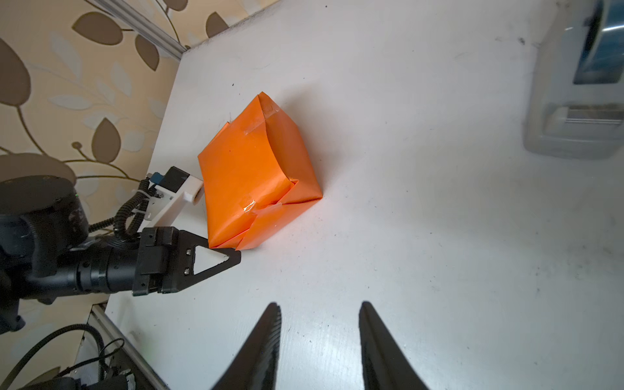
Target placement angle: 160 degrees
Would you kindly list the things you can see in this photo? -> I can see an orange wrapped package, a black robotic arm with a gripper, a grey device at the upper right, two dark gripper fingers, some cables, a white table and leaf-patterned wallpaper.
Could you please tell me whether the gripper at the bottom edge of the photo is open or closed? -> The gripper is open, with a gap between its two fingers.
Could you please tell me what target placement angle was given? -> 160 degrees
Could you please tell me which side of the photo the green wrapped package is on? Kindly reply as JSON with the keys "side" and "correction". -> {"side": "left", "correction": "The wrapped package is orange, not green."}
Give me the range from the camera to the grey tape dispenser at (574, 101). Report lengths in centimeters. Digits only. -> 16.0
